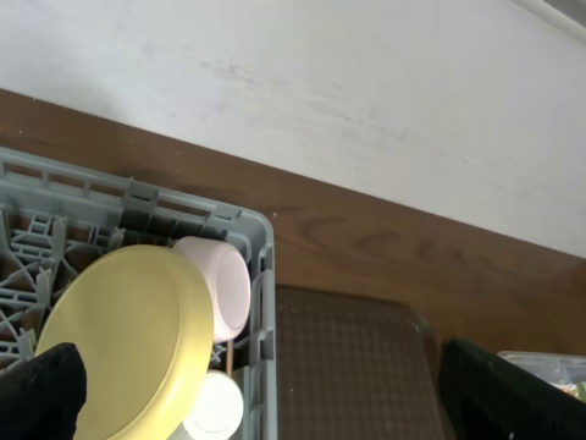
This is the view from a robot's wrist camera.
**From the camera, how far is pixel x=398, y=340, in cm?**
59.8

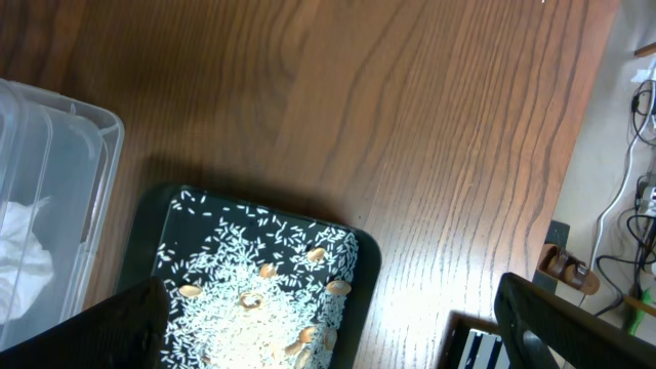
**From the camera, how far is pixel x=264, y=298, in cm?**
28.8

